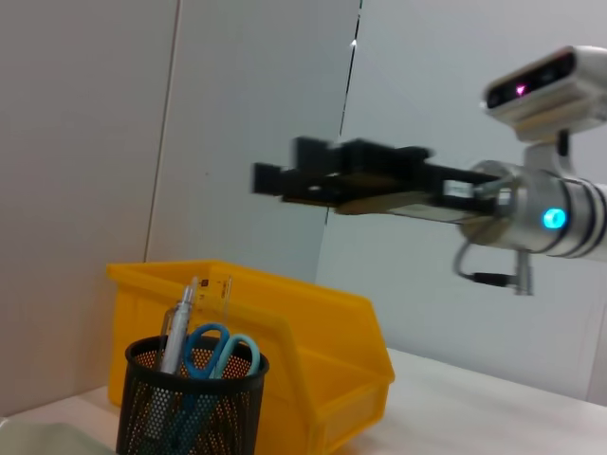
**Question:** Depth reading at pixel column 493, row 352, in meters?
**Answer:** 0.797 meters.

**Question:** Figure out whether pixel column 72, row 169 or pixel column 348, row 23 is nearer the camera.
**Answer:** Pixel column 72, row 169.

**Question:** Based on this photo, what's the distance between pixel column 302, row 235 and pixel column 13, row 338, in meters?
**Answer:** 0.464 meters.

